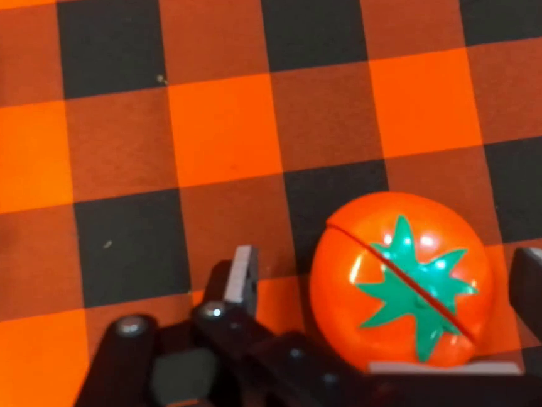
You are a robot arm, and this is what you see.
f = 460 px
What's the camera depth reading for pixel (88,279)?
176 millimeters
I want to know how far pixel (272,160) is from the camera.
179 millimeters
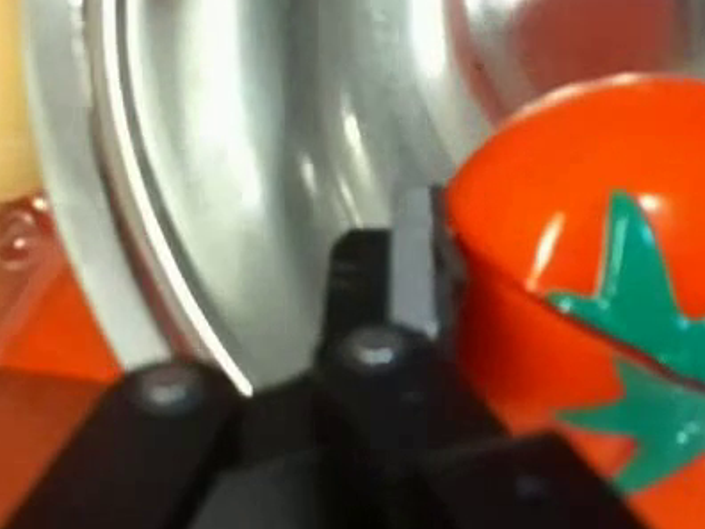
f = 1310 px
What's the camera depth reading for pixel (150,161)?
188 millimeters
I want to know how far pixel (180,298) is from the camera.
189 millimeters
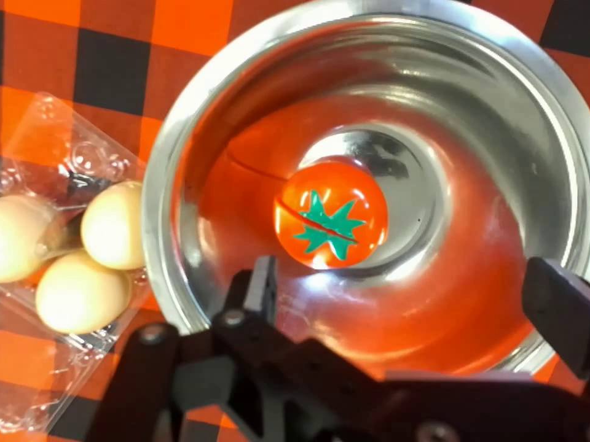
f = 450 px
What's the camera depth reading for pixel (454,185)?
241 millimeters
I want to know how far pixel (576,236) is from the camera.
187 millimeters
